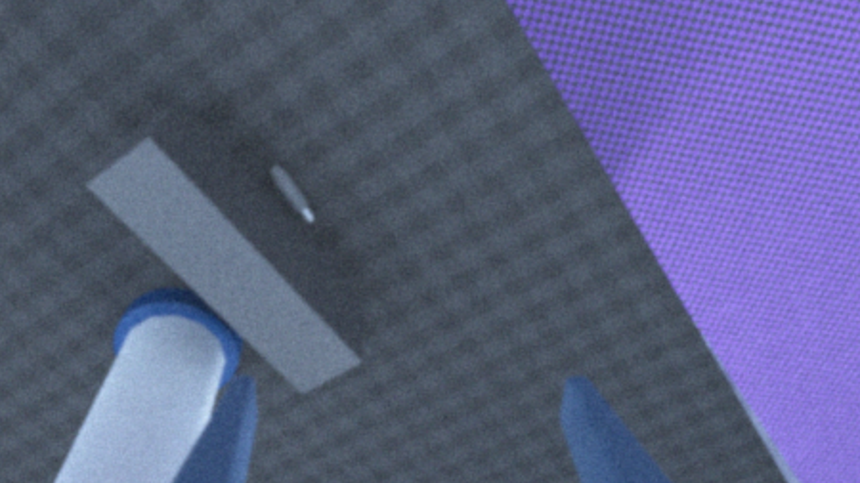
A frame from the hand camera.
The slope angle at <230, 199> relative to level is 90°.
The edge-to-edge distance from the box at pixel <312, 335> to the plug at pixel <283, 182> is 9 millimetres.
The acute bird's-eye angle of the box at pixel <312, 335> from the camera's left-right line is 57°.
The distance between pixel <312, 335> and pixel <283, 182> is 97 millimetres.
